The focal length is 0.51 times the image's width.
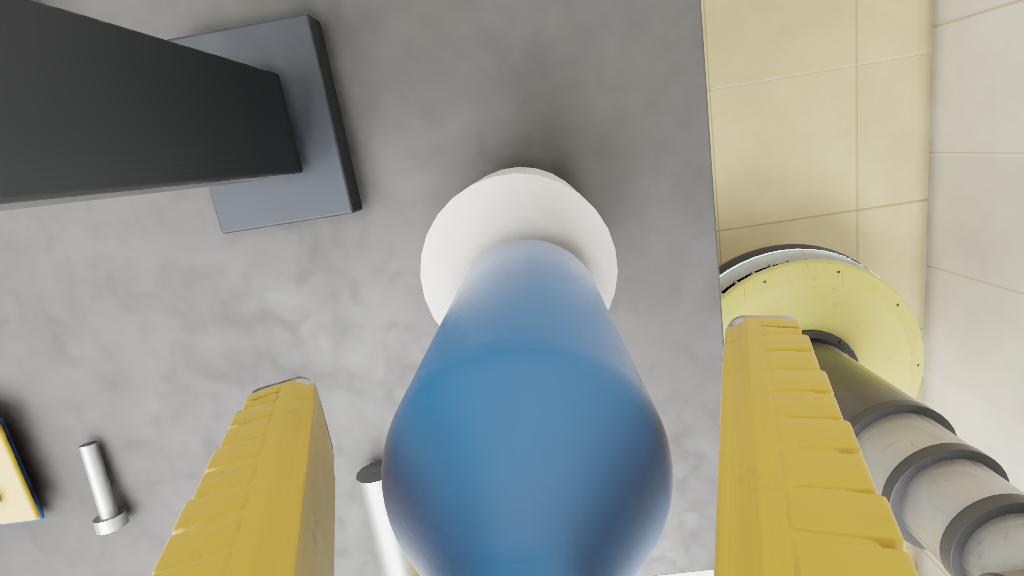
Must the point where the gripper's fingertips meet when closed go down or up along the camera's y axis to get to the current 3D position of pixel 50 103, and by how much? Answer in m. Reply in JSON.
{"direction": "up", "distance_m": 0.087}

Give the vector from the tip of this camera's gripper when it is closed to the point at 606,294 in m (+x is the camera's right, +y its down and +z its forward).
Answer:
(0.045, -0.028, 0.109)

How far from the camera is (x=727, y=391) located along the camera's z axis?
0.383 ft

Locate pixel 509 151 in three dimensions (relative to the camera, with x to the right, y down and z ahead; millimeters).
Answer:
(-2, -90, 355)

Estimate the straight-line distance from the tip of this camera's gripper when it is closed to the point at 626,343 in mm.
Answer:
234

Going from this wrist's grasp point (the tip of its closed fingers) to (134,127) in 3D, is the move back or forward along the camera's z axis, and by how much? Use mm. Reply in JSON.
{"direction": "forward", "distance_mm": 33}

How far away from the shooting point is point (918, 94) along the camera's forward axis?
112.4 centimetres

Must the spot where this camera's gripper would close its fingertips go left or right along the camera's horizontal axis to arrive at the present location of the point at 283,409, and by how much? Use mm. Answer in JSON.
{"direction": "left", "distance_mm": 63}

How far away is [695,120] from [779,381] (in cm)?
27.4

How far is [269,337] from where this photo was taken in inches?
15.49

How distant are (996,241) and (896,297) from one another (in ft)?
0.821

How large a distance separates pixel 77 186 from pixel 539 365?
0.161m

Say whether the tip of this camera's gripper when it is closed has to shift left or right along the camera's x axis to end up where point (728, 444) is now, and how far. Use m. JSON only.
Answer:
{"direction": "right", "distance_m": 0.036}

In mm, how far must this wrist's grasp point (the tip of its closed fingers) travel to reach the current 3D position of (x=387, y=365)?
250

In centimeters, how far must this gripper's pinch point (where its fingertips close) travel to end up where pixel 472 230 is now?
12.1

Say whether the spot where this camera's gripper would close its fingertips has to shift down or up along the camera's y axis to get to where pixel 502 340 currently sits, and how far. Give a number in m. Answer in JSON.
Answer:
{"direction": "up", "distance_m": 0.019}

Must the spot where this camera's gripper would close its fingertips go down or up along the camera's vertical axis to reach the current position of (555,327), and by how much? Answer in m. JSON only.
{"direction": "up", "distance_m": 0.021}

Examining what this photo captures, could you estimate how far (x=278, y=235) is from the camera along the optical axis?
0.374 m

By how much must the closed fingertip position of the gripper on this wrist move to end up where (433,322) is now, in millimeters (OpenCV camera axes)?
(-59, -6, 221)

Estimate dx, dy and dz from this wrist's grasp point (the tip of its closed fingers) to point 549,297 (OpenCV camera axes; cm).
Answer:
(0.8, -2.8, -0.4)
